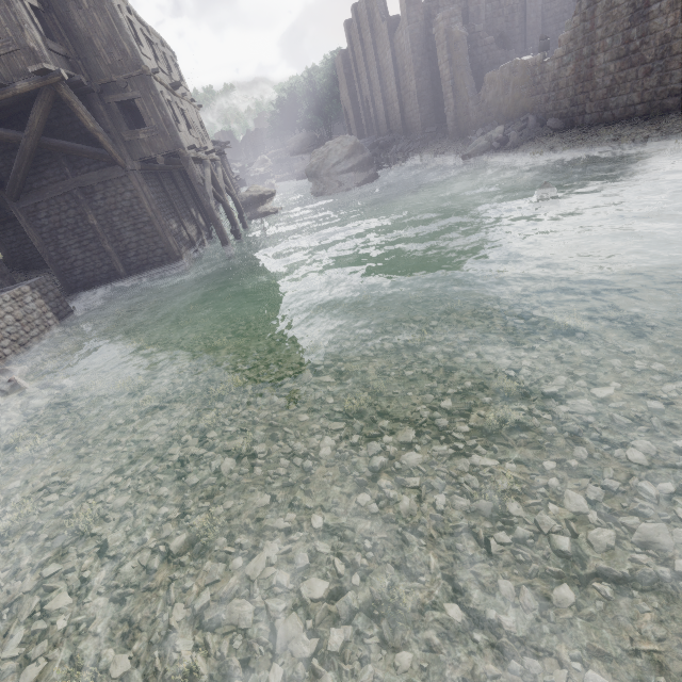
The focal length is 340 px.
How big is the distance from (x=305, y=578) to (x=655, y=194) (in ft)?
38.5

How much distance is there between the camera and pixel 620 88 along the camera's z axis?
537 inches

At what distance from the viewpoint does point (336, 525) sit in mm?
3559

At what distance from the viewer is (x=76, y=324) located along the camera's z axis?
11695 mm

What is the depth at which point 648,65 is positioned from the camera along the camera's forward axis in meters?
12.5

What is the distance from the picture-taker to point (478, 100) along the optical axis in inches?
859

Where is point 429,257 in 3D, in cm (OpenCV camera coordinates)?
(257, -242, 985)

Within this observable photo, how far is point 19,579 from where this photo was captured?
12.5 ft

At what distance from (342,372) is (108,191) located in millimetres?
14575

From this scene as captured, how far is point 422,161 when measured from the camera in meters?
24.6

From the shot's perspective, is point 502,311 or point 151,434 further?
point 502,311

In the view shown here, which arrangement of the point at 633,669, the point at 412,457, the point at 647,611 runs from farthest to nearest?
1. the point at 412,457
2. the point at 647,611
3. the point at 633,669

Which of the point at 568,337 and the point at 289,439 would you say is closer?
the point at 289,439

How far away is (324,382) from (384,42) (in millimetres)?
38883

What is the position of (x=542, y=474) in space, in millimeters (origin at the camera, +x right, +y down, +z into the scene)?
(2070, 1371, 3496)

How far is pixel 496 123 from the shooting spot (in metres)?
20.7

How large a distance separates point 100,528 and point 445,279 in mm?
7816

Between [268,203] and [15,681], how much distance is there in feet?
98.7

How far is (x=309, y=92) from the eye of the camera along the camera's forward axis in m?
61.2

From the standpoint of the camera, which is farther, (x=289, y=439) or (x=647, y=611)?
(x=289, y=439)

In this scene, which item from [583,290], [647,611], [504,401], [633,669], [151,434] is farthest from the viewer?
[583,290]

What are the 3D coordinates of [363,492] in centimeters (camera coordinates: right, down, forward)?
(25, 169, 379)

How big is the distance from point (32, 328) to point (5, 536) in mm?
8561
